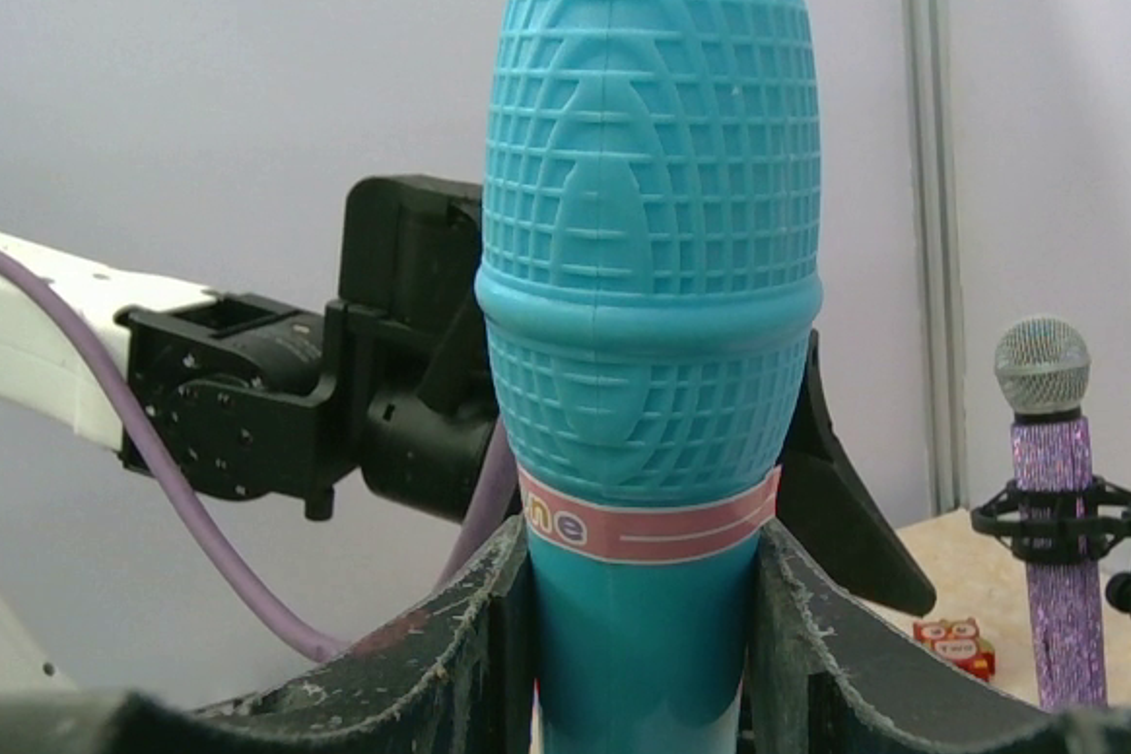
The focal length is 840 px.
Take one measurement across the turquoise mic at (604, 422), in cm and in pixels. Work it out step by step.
Real span ≈ 3.8 cm
Opposite edges: (504, 422), (788, 422)
Span in the image = 788 − 504 = 284 px
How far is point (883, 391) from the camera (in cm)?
90.7
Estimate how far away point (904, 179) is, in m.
0.863
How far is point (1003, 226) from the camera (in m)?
0.806
